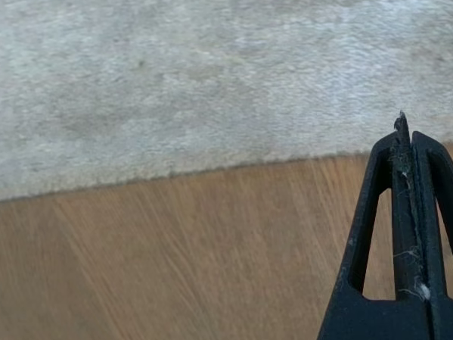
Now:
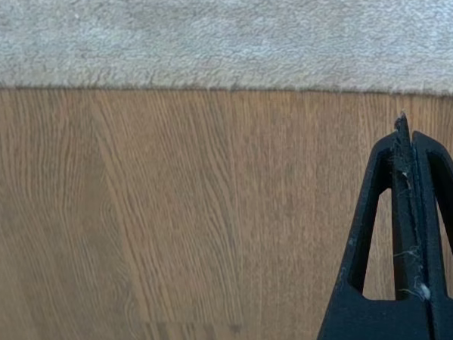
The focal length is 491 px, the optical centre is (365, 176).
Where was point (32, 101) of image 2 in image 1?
[3, 212]
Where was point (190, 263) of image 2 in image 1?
[171, 332]
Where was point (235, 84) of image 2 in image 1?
[171, 172]
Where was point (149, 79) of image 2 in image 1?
[96, 180]
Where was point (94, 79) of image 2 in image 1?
[50, 187]
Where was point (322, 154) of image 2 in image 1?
[265, 219]
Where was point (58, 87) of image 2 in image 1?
[22, 197]
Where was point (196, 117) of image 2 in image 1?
[145, 205]
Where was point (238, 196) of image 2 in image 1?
[199, 267]
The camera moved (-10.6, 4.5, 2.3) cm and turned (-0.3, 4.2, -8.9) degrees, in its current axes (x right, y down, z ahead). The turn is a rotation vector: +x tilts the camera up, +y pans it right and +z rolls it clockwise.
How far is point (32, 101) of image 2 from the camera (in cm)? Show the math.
Same point in image 1: (3, 212)
Lens distortion: small
Without the rotation = (3, 212) rotated by (0.3, -4.2, 8.9) degrees = (-57, 149)
Parallax in x = -57 - 32 = -89 px
Pixels from centre = -57 - 365 = -422 px
Depth = (focal length * move right - pixels from centre * move ahead) / parallax = (491 * (-10.6) - (-422) * 2.3) / (-89) = (-5204.6 - (-970.6)) / (-89) = -4234 / (-89) = 47.6 cm
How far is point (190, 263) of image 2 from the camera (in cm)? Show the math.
Same point in image 1: (171, 332)
Lens distortion: small
Without the rotation = (171, 332) rotated by (0.3, -4.2, 8.9) degrees = (106, 299)
Parallax in x = 106 - 190 = -84 px
Pixels from centre = 106 - 365 = -259 px
Depth = (focal length * move right - pixels from centre * move ahead) / parallax = (491 * (-10.6) - (-259) * 2.3) / (-84) = (-5204.6 - (-595.7)) / (-84) = -4608.9 / (-84) = 54.9 cm
